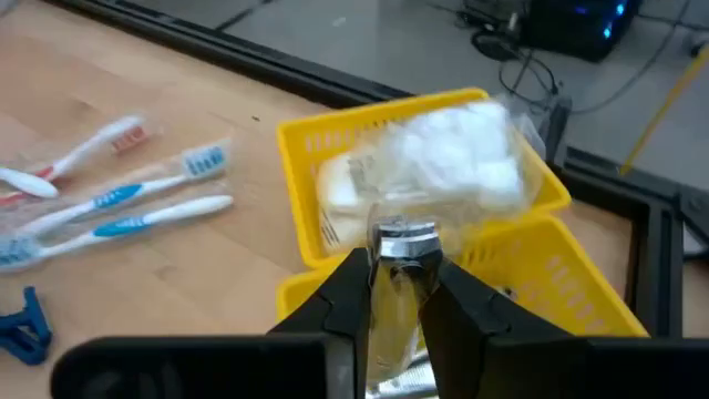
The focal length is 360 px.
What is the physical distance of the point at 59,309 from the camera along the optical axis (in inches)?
8.57

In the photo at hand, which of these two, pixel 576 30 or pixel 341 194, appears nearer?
pixel 341 194

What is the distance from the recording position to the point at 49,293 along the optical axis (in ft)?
0.736

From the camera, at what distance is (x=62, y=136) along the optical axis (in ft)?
1.033

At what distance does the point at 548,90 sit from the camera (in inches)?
69.90

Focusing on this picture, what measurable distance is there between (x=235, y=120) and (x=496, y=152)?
0.770 feet

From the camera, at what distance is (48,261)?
0.783ft

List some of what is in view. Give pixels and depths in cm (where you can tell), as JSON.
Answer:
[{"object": "yellow bin", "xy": [322, 150], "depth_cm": 25.3}, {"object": "clear packet", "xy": [443, 166]}]

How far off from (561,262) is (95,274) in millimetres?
284

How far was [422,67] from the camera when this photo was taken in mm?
1913

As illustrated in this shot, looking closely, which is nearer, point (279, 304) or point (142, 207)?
point (279, 304)

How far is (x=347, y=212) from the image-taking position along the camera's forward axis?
0.708 feet

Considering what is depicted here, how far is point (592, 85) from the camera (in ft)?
5.923

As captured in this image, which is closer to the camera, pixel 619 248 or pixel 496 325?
pixel 496 325

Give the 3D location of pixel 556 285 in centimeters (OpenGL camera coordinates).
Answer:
(10.9, -4.6, -19.3)

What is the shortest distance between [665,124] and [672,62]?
0.589 m

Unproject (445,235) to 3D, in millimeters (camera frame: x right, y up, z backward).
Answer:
(46, -18, -182)

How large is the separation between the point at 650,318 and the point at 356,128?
20.7 centimetres
